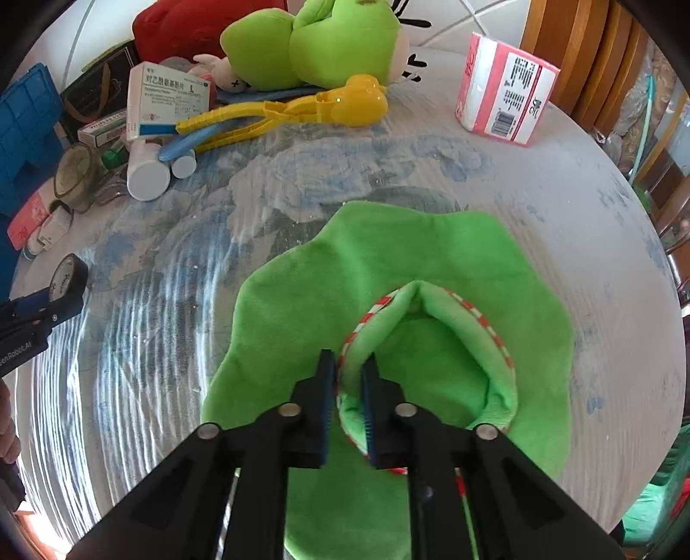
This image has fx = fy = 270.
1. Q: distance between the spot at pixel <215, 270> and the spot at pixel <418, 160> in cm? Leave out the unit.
18.2
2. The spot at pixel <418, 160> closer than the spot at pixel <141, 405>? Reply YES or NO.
NO
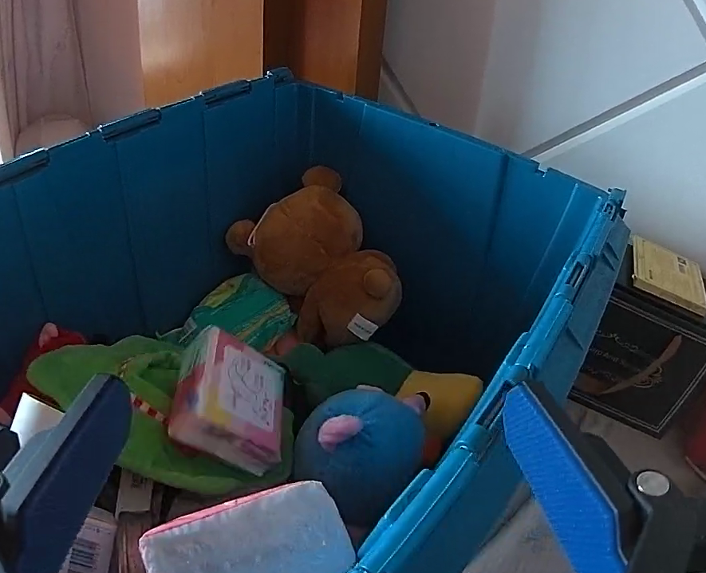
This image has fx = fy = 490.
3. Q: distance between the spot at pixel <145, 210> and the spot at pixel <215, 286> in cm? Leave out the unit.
14.3
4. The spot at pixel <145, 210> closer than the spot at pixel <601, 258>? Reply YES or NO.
NO
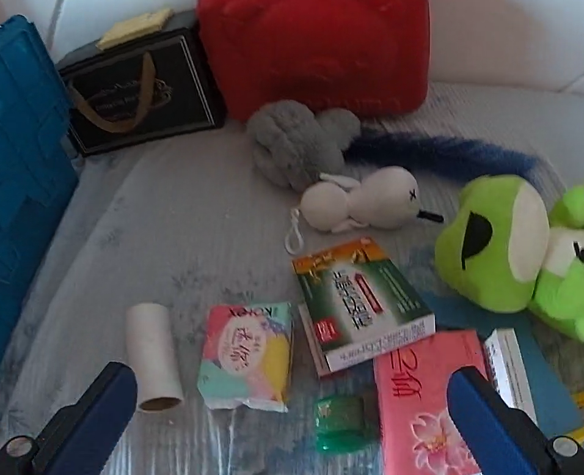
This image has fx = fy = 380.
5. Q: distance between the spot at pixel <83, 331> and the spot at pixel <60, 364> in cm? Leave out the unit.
5.0
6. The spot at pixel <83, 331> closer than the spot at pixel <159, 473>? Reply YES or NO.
NO
